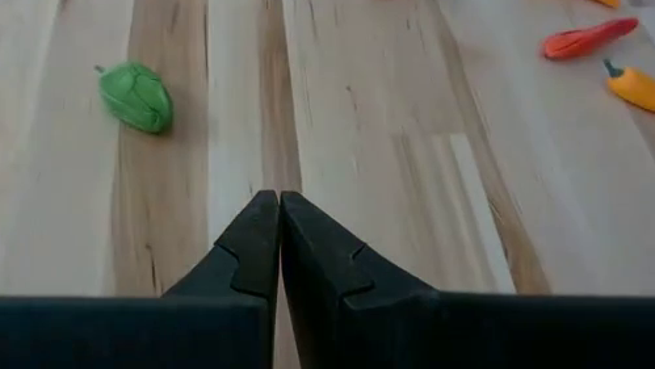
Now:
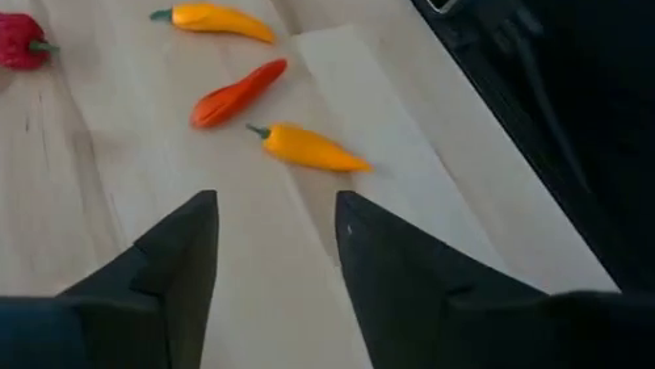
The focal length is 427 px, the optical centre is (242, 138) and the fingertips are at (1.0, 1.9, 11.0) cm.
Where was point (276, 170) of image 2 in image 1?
[618, 107]
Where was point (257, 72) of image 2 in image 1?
[609, 24]
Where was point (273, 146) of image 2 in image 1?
[621, 86]
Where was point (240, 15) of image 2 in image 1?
out of view
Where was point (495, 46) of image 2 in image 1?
out of view
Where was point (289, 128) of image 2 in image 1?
[641, 74]
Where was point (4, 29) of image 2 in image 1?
out of view
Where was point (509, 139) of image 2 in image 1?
out of view
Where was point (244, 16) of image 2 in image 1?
out of view
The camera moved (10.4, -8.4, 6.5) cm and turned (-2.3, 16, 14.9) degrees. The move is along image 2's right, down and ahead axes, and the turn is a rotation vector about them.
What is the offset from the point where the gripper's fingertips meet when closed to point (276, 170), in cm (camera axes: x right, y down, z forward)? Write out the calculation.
In image 1: (618, 107)
Lens distortion: small
Without the rotation = (618, 107) rotated by (2.3, -16, -14.9) degrees = (429, 30)
Shift in x = 429 - 276 = 153 px
Pixels from centre = 429 - 242 = 187 px
Depth = (focal length * move right - pixels from centre * move ahead) / shift = (427 * 10.4 - 187 * 6.5) / 153 = (4440.8 - 1215.5) / 153 = 3225.3 / 153 = 21.1 cm
Right of the camera = (x - centre x) * depth / focal length = (276 - 242) * 21.1 / 427 = 1.7 cm
Down from the camera = (y - centre y) * depth / focal length = (170 - 138) * 21.1 / 427 = 1.6 cm
Offset = (right, down, depth) - fingertips = (1.7, 1.6, 21.1) - (1.0, 1.9, 11.0) = (0.7, -0.3, 10.1) cm
Between the fingers? no
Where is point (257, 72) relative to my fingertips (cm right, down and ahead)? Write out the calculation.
In image 1: (609, 24)
Lens distortion: small
Without the rotation = (609, 24) rotated by (2.3, -16, -14.9) degrees = (408, -39)
Shift in x = 408 - 257 = 151 px
Pixels from centre = 408 - 242 = 166 px
Depth = (focal length * move right - pixels from centre * move ahead) / shift = (427 * 10.4 - 166 * 6.5) / 151 = (4440.8 - 1079) / 151 = 3361.8 / 151 = 22.3 cm
Right of the camera = (x - centre x) * depth / focal length = (257 - 242) * 22.3 / 427 = 0.8 cm
Down from the camera = (y - centre y) * depth / focal length = (72 - 138) * 22.3 / 427 = -3.4 cm
Offset = (right, down, depth) - fingertips = (0.8, -3.4, 22.3) - (1.0, 1.9, 11.0) = (-0.2, -5.3, 11.3) cm
Between the fingers? no
